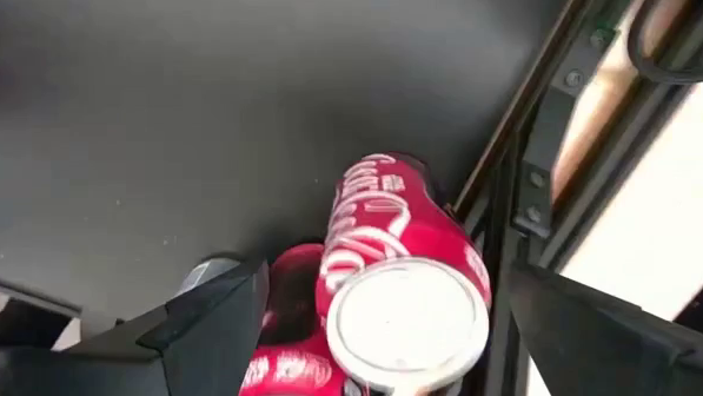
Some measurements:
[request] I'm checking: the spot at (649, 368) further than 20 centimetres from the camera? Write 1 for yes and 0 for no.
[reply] 0
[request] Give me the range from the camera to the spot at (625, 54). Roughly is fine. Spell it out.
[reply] twenty centimetres
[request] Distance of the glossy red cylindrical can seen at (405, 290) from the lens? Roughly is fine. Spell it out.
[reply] thirteen centimetres
